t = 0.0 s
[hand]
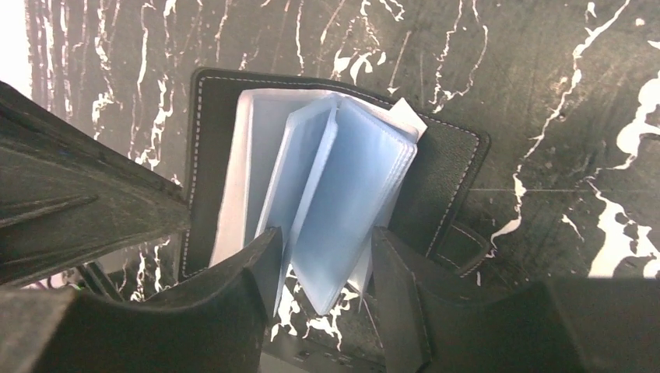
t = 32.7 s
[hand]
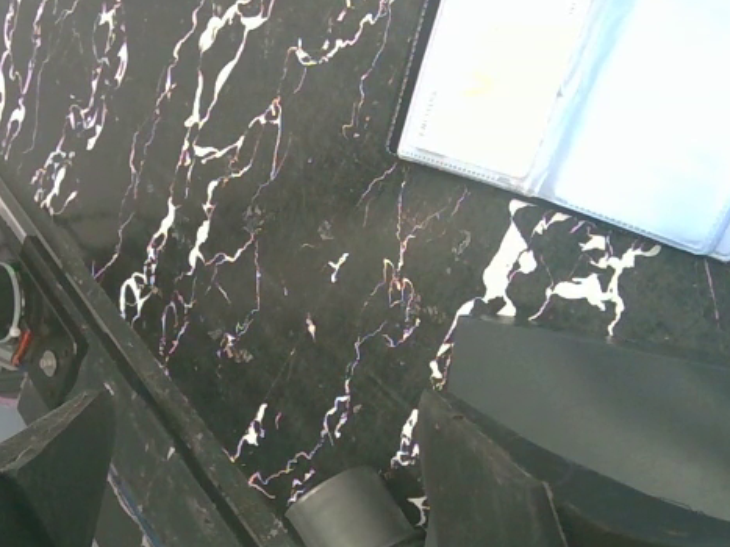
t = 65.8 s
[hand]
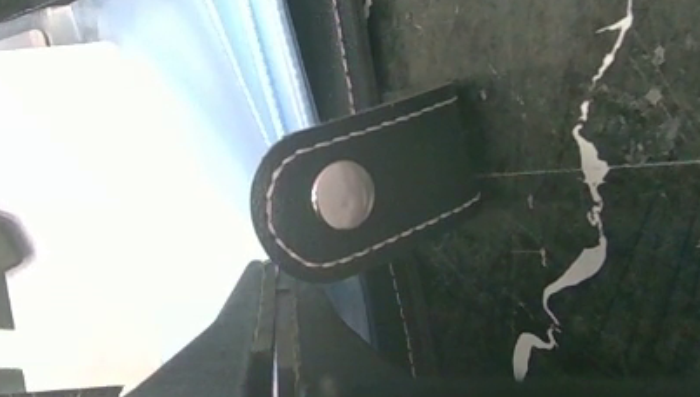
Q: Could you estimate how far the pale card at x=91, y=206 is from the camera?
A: 177 millimeters
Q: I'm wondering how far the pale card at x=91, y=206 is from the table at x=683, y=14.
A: 132 millimeters
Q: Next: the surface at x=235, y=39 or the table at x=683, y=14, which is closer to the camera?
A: The table at x=683, y=14
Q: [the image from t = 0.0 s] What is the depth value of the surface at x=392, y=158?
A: 129 millimeters
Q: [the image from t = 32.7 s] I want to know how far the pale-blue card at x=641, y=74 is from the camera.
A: 234 millimeters
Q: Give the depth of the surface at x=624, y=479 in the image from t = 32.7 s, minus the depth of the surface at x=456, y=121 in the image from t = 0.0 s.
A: 73 millimeters
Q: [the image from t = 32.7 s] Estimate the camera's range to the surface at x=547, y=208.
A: 264 millimeters
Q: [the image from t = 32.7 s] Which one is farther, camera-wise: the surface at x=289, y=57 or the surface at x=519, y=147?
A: The surface at x=289, y=57
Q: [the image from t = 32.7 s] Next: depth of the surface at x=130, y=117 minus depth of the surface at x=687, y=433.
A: 216 millimeters
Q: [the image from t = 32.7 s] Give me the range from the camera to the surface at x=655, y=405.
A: 217 millimeters
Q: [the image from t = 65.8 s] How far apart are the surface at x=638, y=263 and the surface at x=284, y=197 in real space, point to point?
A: 56 millimeters
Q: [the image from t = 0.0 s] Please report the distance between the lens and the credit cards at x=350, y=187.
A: 144 millimeters
